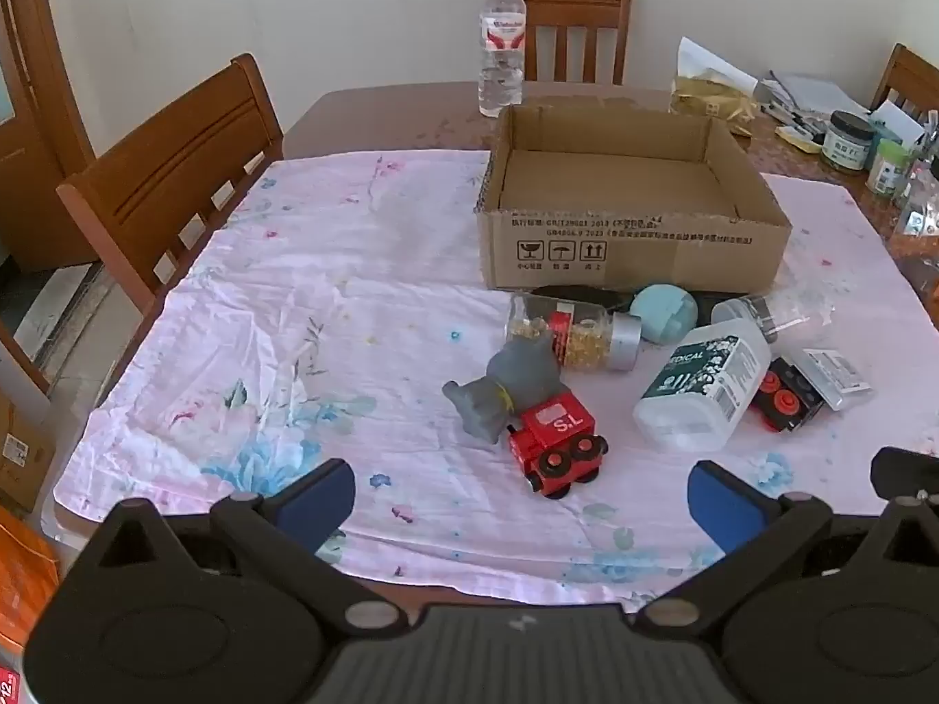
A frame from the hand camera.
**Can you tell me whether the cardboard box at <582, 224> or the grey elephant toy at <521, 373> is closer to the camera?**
the grey elephant toy

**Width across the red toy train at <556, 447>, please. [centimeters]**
4.9 cm

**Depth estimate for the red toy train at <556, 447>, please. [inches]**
11.4 in

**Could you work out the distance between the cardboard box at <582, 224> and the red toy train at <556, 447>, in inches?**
6.6 in

